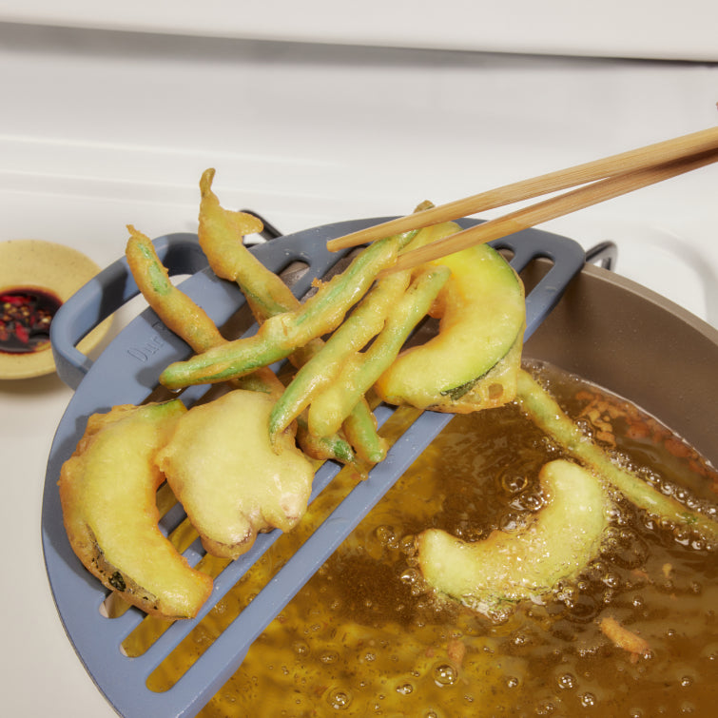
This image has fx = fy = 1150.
[INFO] the battered green bean @ 273,303–the pan handle @ 110,301 distance: 0.08 m.
[INFO] the battered green bean @ 273,303 real-world length: 0.13 m.
